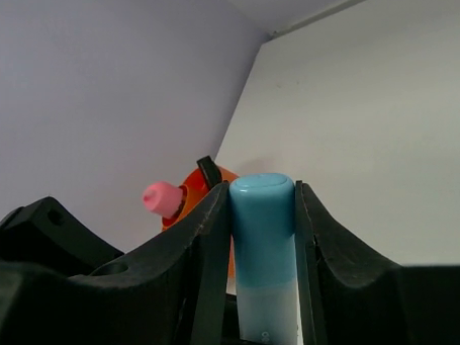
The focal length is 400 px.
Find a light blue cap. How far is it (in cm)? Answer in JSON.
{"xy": [261, 196], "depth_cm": 13.3}
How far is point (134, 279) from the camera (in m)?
0.065
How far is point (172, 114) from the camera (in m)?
0.753
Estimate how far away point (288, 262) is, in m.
0.147
